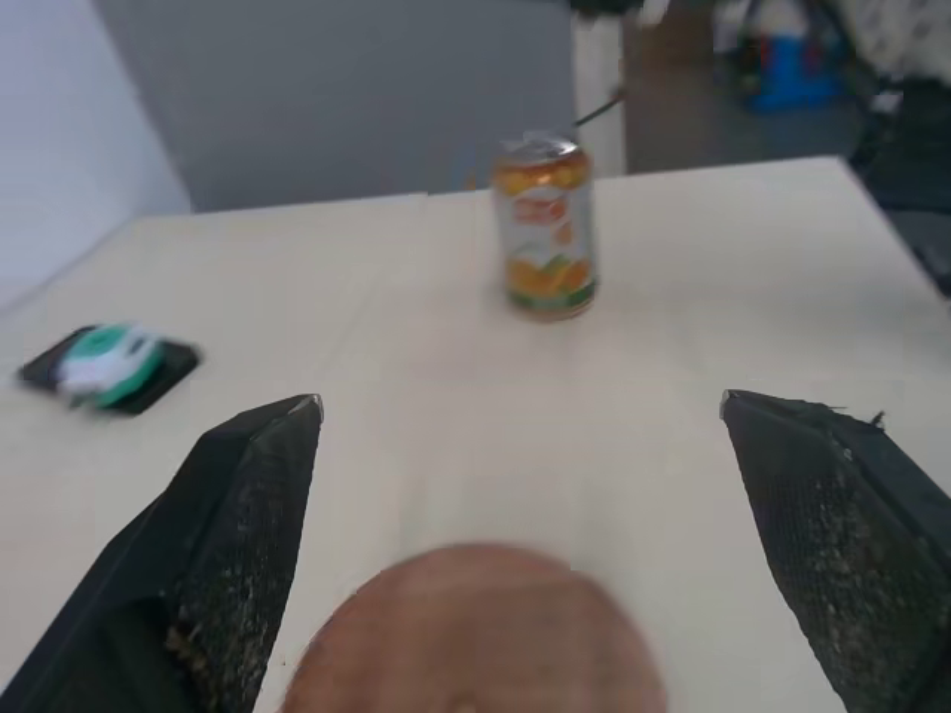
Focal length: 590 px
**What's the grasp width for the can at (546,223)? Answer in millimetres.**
About 60mm.

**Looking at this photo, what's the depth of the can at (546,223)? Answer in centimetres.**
Around 36.8cm.

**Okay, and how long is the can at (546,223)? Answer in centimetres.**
Maybe 11.8cm.

